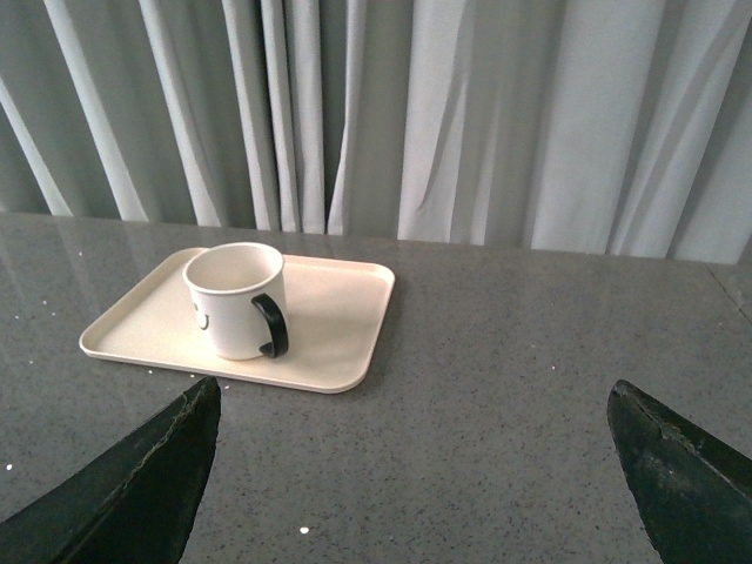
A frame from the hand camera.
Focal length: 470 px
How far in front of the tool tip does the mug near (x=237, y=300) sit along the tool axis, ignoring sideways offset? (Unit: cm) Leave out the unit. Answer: 28.3
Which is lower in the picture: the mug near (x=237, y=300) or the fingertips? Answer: the fingertips
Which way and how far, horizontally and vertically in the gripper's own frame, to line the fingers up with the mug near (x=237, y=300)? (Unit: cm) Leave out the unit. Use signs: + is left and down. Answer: (+13.4, +15.1)
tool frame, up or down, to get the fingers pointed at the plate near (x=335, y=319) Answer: down
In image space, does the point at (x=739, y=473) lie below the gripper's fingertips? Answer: yes
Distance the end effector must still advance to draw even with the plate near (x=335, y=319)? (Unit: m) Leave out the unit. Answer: 0.362
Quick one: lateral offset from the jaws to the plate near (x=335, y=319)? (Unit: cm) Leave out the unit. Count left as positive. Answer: +5.5
